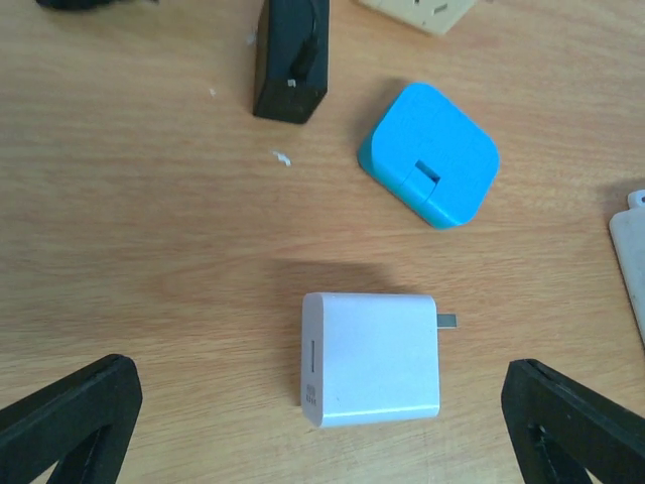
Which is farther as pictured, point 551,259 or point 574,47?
point 574,47

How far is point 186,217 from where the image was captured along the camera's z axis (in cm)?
16.4

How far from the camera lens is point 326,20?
16.2cm

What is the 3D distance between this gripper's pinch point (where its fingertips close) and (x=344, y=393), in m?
0.055

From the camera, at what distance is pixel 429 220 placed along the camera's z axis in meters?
0.195

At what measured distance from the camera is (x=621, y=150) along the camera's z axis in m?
0.263

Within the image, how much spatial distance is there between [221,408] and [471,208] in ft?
0.476

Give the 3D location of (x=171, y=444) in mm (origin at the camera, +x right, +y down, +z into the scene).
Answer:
(-56, 78, 148)

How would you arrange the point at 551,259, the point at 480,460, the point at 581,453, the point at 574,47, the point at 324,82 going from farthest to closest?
1. the point at 574,47
2. the point at 551,259
3. the point at 480,460
4. the point at 324,82
5. the point at 581,453

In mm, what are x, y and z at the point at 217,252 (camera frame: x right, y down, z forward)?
(-43, 6, 166)

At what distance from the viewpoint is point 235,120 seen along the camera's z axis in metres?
0.178

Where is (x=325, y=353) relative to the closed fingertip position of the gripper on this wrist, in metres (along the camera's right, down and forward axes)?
(0.001, 0.008, 0.049)

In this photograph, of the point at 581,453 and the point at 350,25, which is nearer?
the point at 581,453

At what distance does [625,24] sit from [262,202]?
1.010 feet

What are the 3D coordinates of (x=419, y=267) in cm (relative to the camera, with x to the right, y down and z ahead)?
(5.0, 1.4, 19.6)

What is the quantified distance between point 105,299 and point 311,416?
0.298 feet

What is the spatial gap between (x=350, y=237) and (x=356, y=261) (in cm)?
1.2

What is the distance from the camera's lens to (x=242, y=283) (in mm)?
167

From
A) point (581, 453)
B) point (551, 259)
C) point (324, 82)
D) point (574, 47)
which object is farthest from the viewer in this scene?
point (574, 47)

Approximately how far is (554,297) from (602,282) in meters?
0.041

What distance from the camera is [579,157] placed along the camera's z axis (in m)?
0.248

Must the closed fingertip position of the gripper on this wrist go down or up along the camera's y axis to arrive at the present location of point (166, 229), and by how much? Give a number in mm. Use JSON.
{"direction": "up", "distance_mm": 38}

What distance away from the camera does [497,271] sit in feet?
0.695

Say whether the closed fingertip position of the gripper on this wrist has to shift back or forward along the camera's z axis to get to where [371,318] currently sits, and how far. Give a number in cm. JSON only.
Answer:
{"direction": "forward", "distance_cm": 5.8}

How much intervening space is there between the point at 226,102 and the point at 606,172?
9.52 inches

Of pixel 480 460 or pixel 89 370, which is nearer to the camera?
pixel 89 370

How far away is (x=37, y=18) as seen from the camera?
0.518 ft
